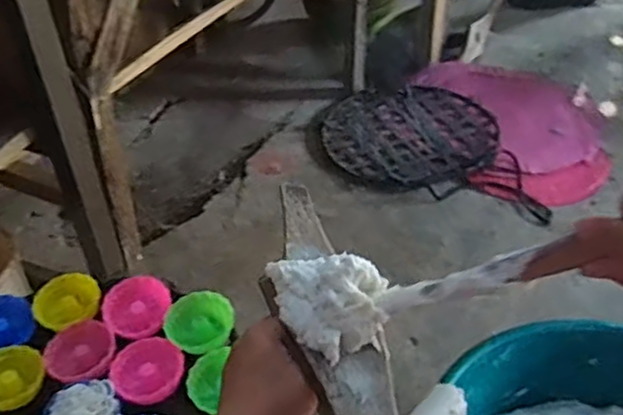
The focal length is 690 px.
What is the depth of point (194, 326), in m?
0.611
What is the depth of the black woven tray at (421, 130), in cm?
150.0
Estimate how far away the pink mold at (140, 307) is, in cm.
64.4
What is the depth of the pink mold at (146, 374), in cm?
58.7
